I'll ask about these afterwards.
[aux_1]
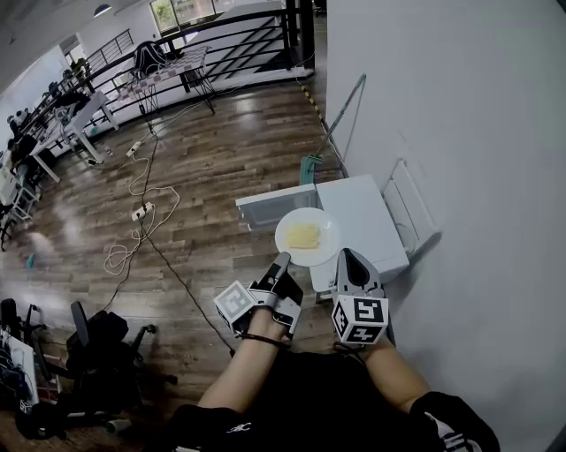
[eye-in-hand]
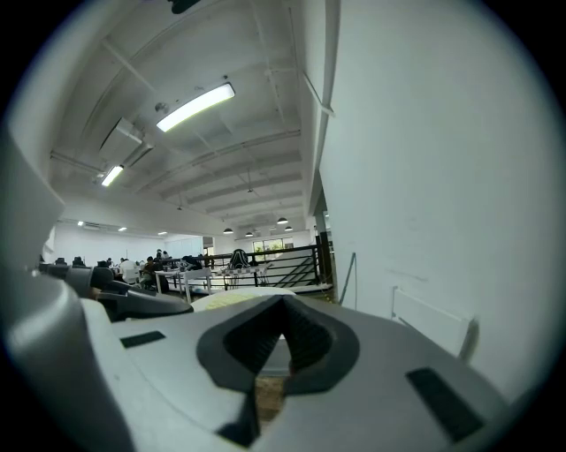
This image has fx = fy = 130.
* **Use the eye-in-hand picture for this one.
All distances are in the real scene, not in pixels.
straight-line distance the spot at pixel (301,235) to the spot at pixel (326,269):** 8.4 feet.
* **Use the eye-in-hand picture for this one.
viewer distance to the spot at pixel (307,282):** 10.3 feet.
